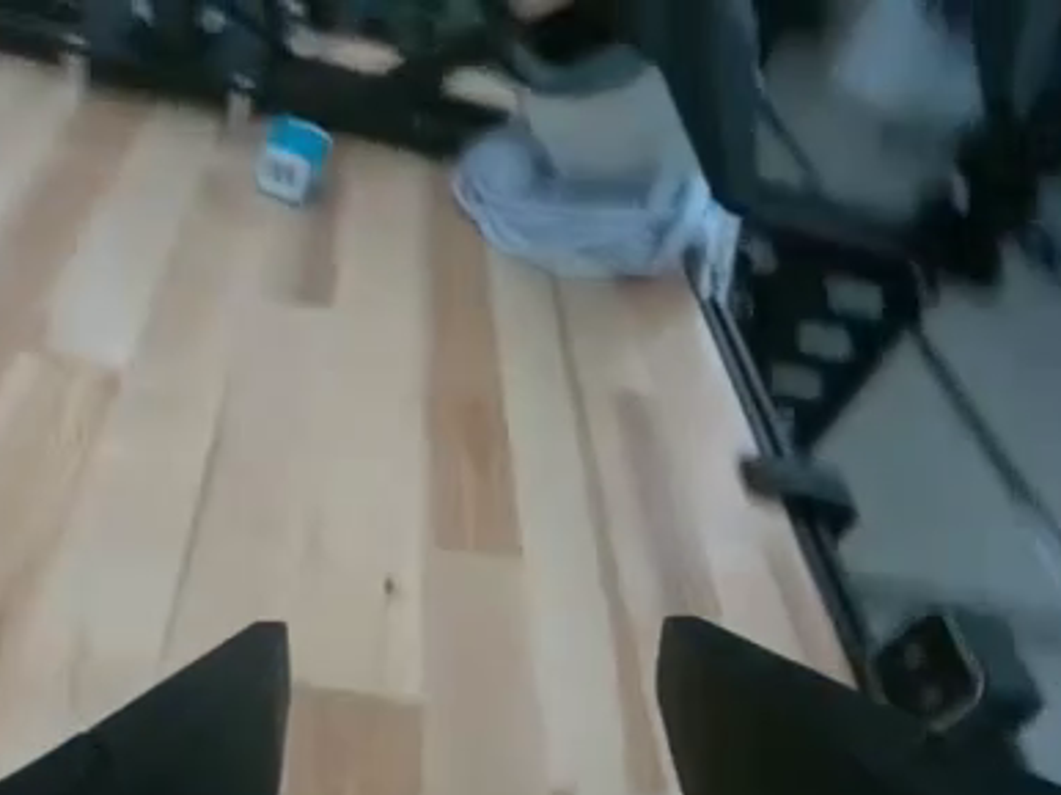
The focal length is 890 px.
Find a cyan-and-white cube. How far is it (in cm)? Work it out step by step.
Location: (298, 141)
Edges: (281, 200), (307, 121)
Size in the image = √((307 − 281)² + (200 − 121)²) = 83 px
Actual size ≈ 5.0 cm
Depth = focal length × actual size ÷ size in the image = 890 × 5.0 ÷ 83 = 53.6 cm
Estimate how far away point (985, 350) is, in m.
2.811
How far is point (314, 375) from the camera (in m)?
0.424
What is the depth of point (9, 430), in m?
0.352
